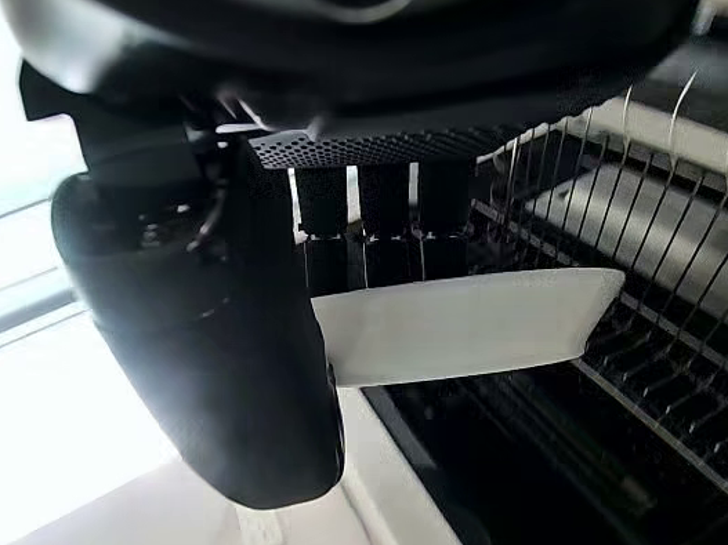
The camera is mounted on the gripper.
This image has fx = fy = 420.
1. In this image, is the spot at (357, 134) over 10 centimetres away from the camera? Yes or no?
no
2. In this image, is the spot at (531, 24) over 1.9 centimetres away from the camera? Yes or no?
yes
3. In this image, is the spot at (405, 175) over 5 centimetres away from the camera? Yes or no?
yes
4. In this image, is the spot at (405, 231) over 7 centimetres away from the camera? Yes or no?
yes
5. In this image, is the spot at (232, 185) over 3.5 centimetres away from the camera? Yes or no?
yes
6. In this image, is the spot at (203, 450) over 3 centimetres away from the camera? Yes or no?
yes
